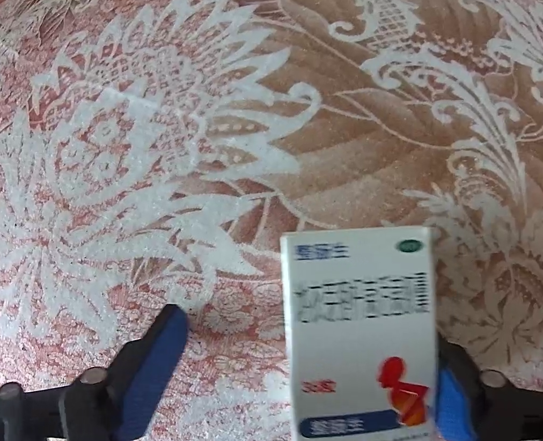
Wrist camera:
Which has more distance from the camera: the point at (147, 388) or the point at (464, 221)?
The point at (464, 221).
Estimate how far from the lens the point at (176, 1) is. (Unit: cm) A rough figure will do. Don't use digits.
Sixteen centimetres.
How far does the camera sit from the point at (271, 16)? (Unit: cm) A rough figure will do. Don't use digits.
Fifteen centimetres.
